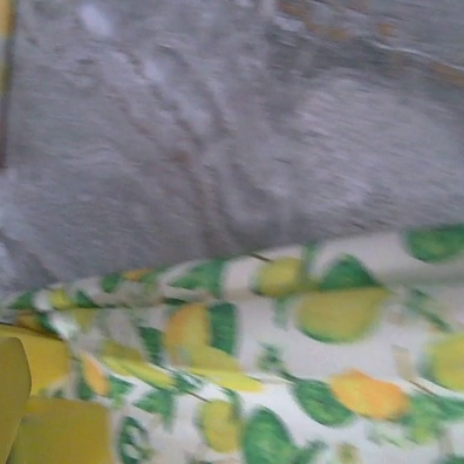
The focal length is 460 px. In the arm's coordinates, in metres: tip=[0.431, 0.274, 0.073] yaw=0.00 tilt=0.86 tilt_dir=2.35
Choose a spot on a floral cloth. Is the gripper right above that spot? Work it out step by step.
Floral cloth: at (316, 352)
Going straight down, the gripper lands at: (319, 334)
Error right in the image: about -0.001 m
Error up in the image: about -0.005 m
Image right, in the arm's axes = (cos(yaw), sin(yaw)) = (cos(0.00), sin(0.00)) = (1.000, 0.000)
Image up, in the arm's axes = (-sin(yaw), cos(yaw)) = (0.000, 1.000)
Move = error right * image right + error up * image up = -0.001 * (1.000, 0.000) + (-0.005) * (0.000, 1.000) = (-0.001, -0.005) m
Target = tip + move = (0.431, 0.274) + (-0.001, -0.005) = (0.430, 0.269) m
Distance to move = sqrt((-0.001)^2 + (-0.005)^2) = 0.005 m
Lined up (within 0.02 m)? 0.005 < 0.02, so yes
